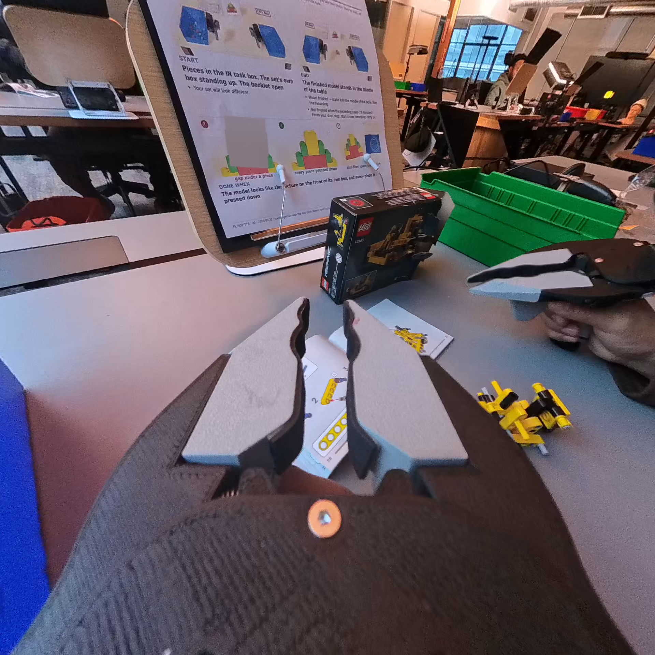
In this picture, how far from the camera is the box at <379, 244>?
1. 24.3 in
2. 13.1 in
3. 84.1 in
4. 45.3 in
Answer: 2
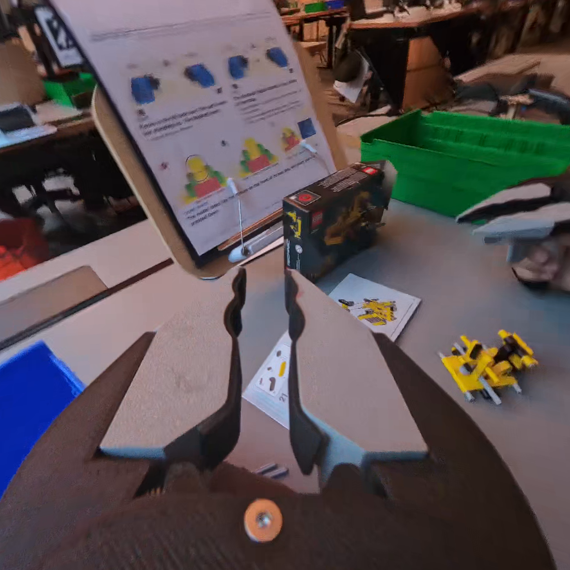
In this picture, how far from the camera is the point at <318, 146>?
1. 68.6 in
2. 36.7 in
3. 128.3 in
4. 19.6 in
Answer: 4
